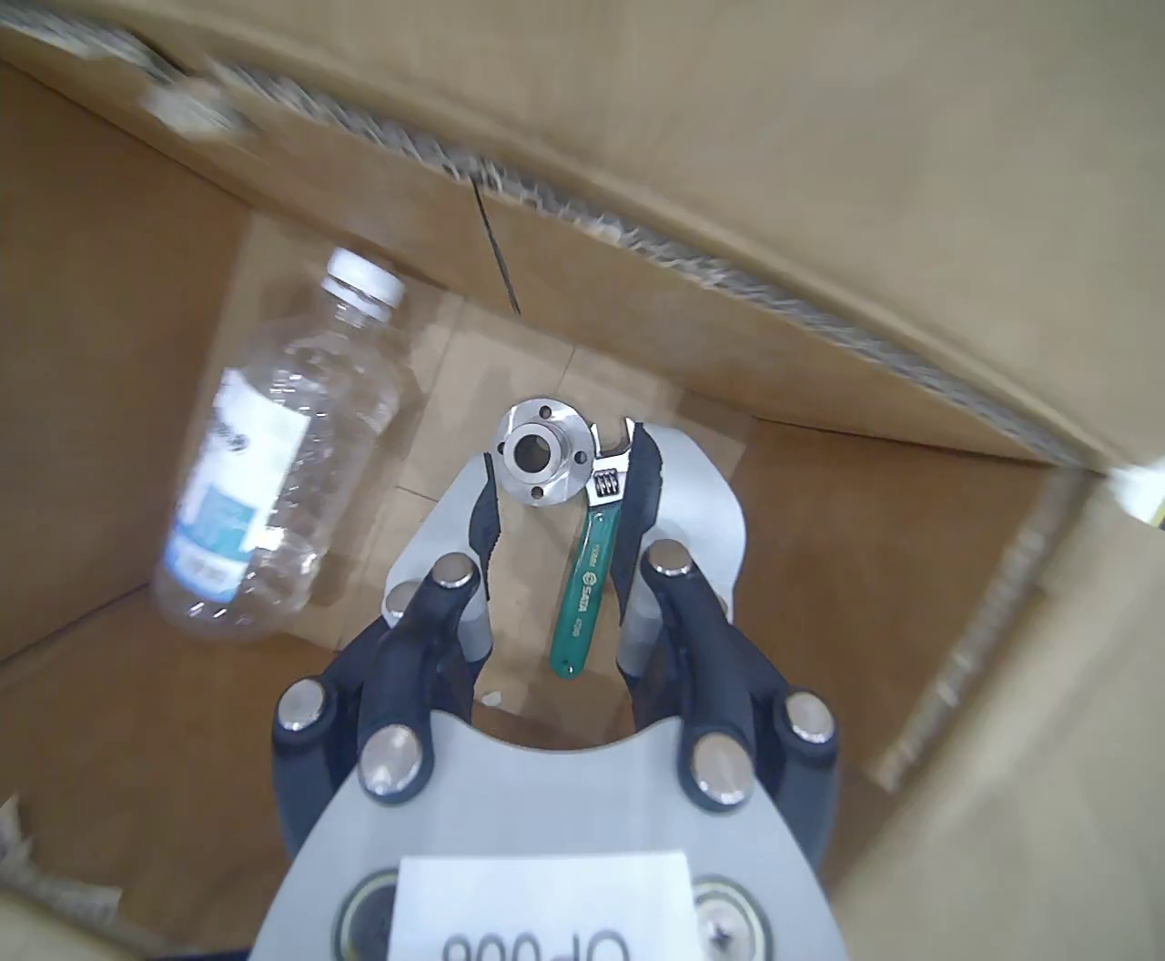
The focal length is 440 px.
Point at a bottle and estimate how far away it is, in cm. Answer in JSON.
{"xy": [297, 419], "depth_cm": 17.7}
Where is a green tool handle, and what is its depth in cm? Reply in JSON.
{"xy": [592, 551], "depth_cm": 24.4}
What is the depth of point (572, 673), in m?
0.257
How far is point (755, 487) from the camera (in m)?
0.224
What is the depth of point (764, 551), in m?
0.196
